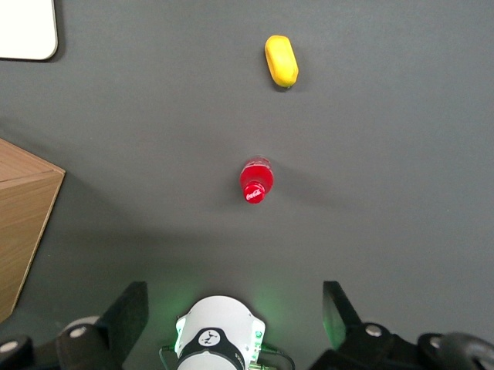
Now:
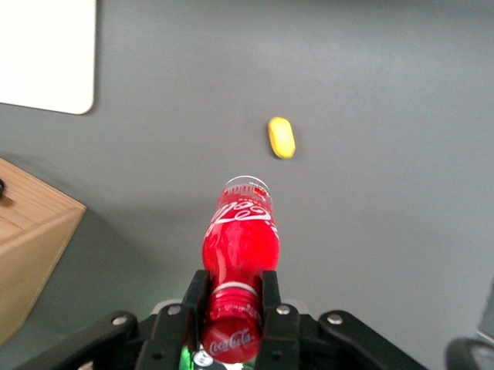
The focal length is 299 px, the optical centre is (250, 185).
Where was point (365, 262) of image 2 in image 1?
[399, 213]
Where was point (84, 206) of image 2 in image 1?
[63, 170]
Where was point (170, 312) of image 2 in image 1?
on the gripper
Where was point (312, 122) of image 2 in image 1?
[318, 40]
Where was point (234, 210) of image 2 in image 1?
moved
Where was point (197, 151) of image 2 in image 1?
[182, 91]
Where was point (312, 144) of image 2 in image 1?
[320, 68]
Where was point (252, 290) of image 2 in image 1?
moved
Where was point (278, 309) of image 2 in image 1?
on the gripper
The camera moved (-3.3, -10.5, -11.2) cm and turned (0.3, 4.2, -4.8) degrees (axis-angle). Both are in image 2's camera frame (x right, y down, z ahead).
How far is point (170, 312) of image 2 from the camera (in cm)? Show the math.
Same point in image 1: it moves with the camera, so can't triangulate
Depth by eye: about 10.7 cm
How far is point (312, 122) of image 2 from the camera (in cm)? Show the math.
Same point in image 1: (318, 40)
Lens distortion: small
Without the rotation = (318, 40) rotated by (-0.3, -4.2, 4.8) degrees = (307, 49)
Disparity in y = 49 - 122 = -73 px
Pixels from centre = 49 - 185 = -136 px
Depth = (focal length * move down - pixels from centre * move ahead) / disparity = (299 * (-10.5) - (-136) * (-11.2)) / (-73) = (-3139.5 - 1523.2) / (-73) = -4662.7 / (-73) = 63.9 cm
